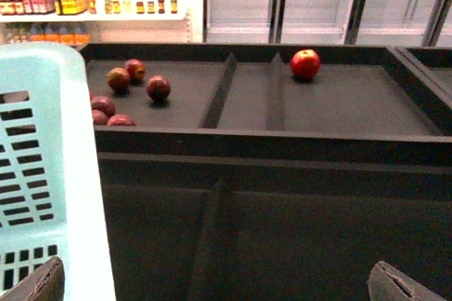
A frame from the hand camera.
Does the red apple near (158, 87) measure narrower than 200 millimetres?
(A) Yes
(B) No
(A) Yes
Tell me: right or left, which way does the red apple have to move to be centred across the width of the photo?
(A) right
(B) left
(A) right
